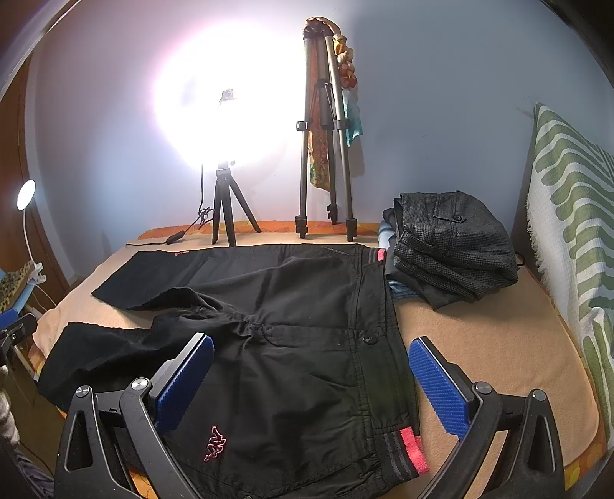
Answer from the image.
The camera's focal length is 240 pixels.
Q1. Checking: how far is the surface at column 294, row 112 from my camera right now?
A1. 428 millimetres

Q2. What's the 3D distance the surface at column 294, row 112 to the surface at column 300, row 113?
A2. 14 millimetres

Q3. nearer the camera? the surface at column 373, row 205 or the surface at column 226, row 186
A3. the surface at column 226, row 186

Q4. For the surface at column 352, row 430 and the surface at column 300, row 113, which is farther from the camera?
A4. the surface at column 300, row 113

